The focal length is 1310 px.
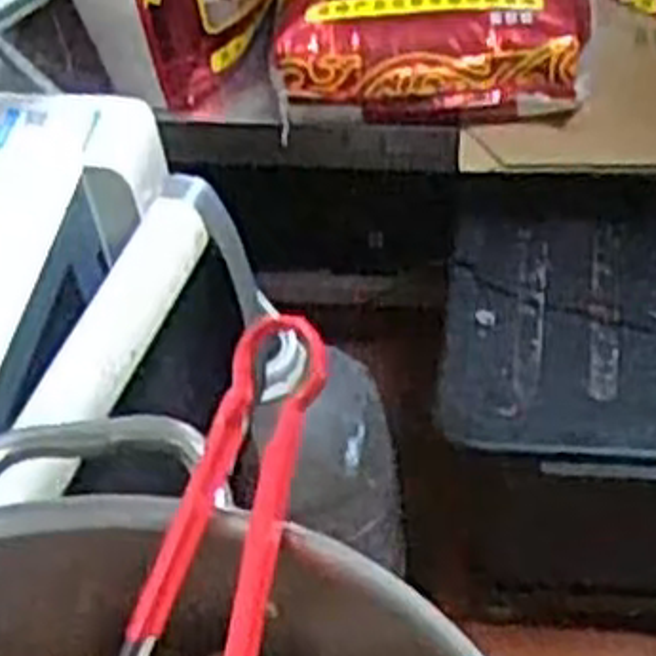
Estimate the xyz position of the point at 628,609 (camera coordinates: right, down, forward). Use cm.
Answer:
(37.4, 35.0, 159.8)

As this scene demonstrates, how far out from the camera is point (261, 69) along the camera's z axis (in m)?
1.62

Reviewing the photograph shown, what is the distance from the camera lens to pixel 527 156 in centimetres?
148.5

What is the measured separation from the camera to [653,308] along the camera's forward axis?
1464mm

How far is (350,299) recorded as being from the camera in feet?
6.14

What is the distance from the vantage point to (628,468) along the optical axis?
4.363 ft

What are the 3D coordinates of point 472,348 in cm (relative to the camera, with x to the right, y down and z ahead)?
(15.8, 2.3, 141.7)

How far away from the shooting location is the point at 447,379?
1396 millimetres

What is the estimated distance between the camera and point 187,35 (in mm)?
1582

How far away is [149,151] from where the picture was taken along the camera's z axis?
937 mm

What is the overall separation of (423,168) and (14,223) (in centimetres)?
81.8

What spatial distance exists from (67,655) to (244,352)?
19.1 centimetres

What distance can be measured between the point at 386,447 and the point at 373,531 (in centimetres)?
10.4

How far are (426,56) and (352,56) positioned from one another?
84mm

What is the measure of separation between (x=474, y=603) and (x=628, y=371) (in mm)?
406

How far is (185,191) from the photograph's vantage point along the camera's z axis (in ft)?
2.82

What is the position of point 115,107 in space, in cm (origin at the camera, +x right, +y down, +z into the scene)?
(-14.5, -15.1, 92.2)
